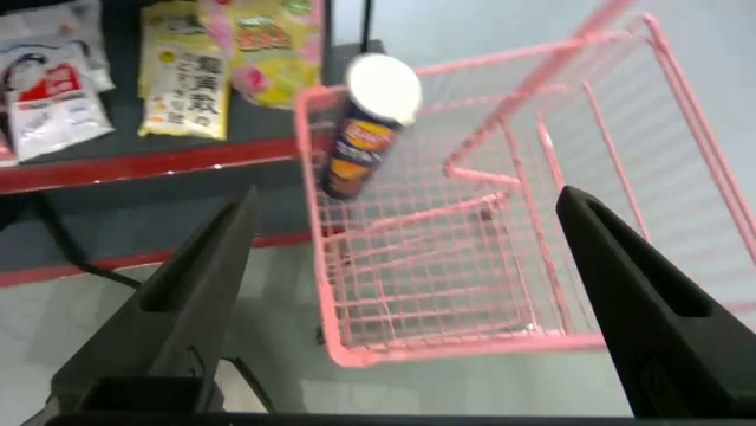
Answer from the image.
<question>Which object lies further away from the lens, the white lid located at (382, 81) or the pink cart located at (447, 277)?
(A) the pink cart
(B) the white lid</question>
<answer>(A) the pink cart</answer>
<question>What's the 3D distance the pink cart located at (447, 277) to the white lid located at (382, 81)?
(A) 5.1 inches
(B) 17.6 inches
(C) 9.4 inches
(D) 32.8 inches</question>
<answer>(D) 32.8 inches</answer>
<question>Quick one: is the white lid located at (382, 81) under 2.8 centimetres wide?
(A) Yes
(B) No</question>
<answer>(B) No</answer>
